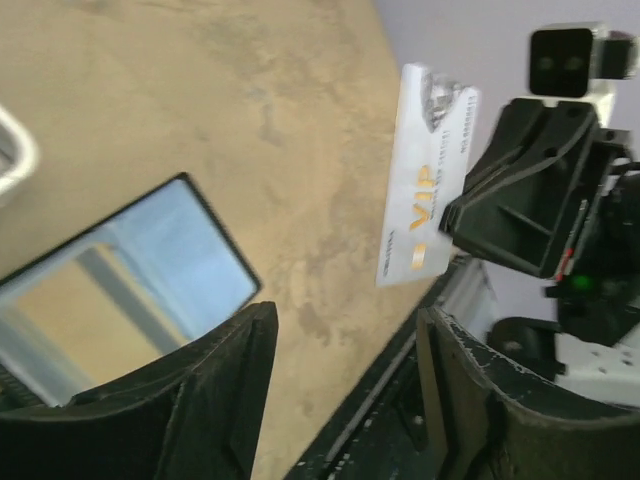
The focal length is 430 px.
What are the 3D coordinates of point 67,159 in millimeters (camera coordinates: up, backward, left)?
(45, -258, 141)

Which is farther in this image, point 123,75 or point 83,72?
point 123,75

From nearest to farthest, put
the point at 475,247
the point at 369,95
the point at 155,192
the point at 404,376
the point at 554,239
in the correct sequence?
the point at 475,247 < the point at 554,239 < the point at 155,192 < the point at 404,376 < the point at 369,95

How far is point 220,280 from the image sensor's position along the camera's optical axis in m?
0.310

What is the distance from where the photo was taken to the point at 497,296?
75.3 centimetres

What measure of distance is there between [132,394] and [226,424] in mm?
28

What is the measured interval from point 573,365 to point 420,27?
1.784 feet

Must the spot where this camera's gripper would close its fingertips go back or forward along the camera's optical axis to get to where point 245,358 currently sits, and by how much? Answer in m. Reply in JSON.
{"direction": "back", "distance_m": 0.036}

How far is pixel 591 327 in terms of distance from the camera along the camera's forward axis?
0.310 meters

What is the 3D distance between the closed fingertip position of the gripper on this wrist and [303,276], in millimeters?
243

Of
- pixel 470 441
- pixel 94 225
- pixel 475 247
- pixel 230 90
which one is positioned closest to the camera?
pixel 470 441

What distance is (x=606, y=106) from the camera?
256 mm

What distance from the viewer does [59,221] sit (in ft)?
0.812

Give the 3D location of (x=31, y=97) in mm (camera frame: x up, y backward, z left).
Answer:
(78, -252, 156)

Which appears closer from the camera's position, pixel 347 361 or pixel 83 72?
pixel 83 72

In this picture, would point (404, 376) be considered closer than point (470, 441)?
No

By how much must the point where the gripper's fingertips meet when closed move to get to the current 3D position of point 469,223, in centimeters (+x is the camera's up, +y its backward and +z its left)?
(3.3, -4.4, -6.0)

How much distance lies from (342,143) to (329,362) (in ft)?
0.803

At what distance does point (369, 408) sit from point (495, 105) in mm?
494

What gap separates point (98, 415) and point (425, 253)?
0.149 meters

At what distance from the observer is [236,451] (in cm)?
10.5

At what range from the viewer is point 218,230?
1.051 ft

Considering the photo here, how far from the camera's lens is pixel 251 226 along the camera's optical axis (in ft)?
1.167

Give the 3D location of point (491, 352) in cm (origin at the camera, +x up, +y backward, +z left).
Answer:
(-2.6, -9.6, -4.0)

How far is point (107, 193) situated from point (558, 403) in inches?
10.61

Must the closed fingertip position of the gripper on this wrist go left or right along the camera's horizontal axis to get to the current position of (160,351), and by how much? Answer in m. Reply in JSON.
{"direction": "left", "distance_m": 0.099}

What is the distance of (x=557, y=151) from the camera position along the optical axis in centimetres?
21.8
